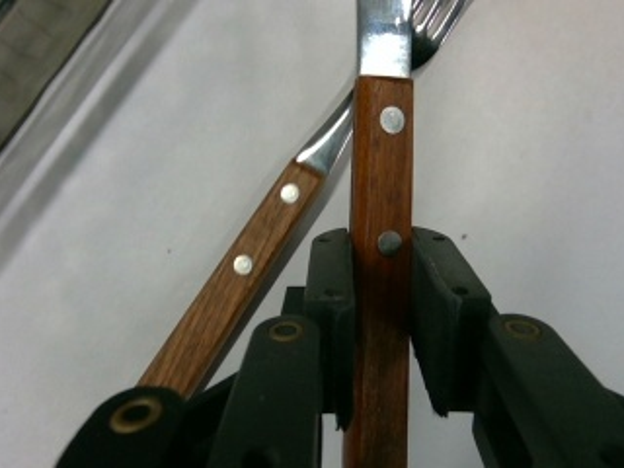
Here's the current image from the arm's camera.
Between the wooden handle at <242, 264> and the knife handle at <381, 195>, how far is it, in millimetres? approx 66 millimetres
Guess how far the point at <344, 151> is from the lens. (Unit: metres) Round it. It's 0.14 metres away.
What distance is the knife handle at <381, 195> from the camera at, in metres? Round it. Roughly 0.08 metres from the viewpoint.
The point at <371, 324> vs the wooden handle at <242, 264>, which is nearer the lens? Going with the point at <371, 324>.
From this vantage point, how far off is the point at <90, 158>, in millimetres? Approximately 151 millimetres.
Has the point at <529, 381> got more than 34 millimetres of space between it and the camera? yes
